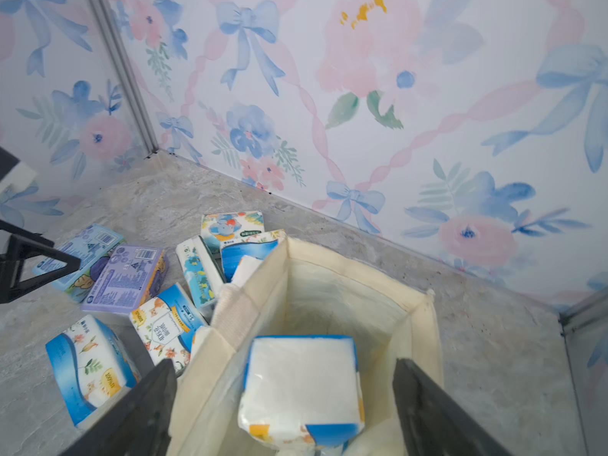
- Teleop here — fingers closer to the canvas bag at <310, 292> or the blue-and-white tissue pack at <300, 410>?
- The blue-and-white tissue pack
